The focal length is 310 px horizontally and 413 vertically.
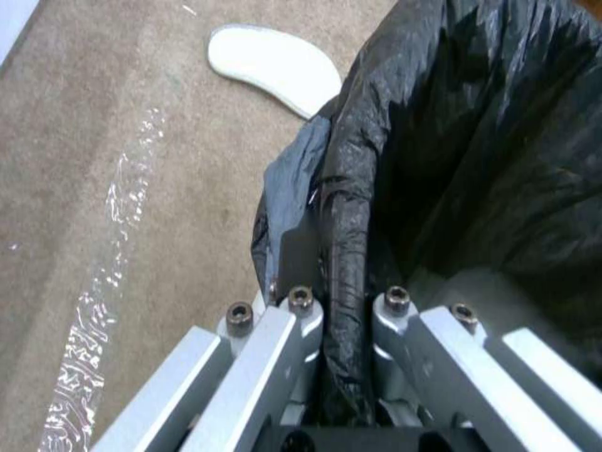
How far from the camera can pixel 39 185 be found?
418 millimetres

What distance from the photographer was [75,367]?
371 mm

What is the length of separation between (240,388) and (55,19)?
650 mm

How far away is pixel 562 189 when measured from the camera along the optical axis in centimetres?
17.1

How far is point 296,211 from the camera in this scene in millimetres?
134

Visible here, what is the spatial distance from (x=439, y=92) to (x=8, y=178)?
1.741 feet

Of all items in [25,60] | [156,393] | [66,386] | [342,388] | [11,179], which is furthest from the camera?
[25,60]

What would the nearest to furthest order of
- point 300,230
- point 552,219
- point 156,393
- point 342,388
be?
1. point 156,393
2. point 342,388
3. point 300,230
4. point 552,219

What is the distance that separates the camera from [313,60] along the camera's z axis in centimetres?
61.6

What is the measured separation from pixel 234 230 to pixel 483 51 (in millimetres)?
407

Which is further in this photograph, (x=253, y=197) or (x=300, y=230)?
(x=253, y=197)

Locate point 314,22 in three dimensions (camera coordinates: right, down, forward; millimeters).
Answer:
(32, -361, 721)

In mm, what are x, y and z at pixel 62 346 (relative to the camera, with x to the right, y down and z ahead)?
(-295, 111, 373)

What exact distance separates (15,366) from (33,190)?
0.570 feet

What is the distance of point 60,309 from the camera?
0.383 metres

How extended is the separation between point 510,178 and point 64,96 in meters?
0.582

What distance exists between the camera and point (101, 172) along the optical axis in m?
0.452

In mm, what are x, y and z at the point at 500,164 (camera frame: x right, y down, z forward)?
(118, -27, 181)

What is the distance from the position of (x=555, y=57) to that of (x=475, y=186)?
60mm

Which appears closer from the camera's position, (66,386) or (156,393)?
(156,393)

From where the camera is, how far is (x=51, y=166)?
0.430 meters

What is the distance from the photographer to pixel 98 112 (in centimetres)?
47.7

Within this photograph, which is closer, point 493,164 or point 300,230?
point 300,230
